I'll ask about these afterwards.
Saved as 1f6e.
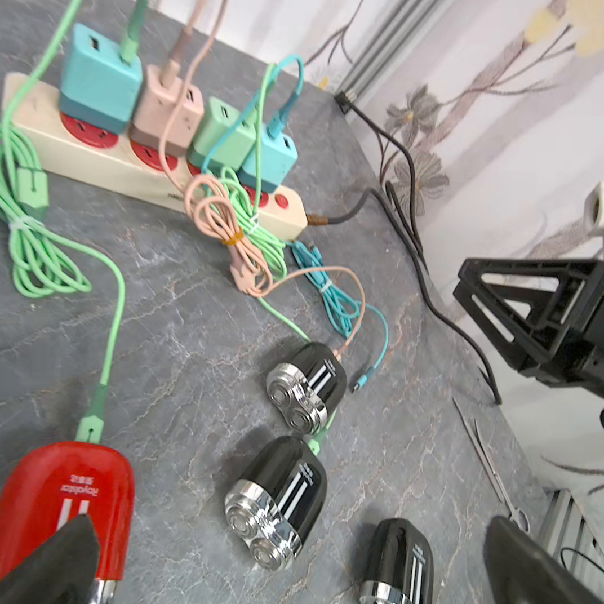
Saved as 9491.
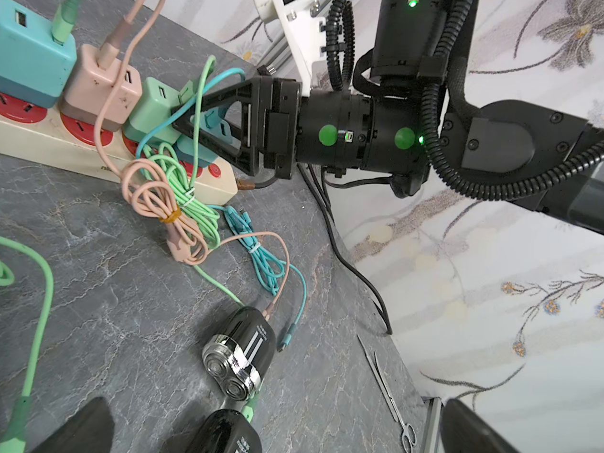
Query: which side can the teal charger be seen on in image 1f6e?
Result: Left.
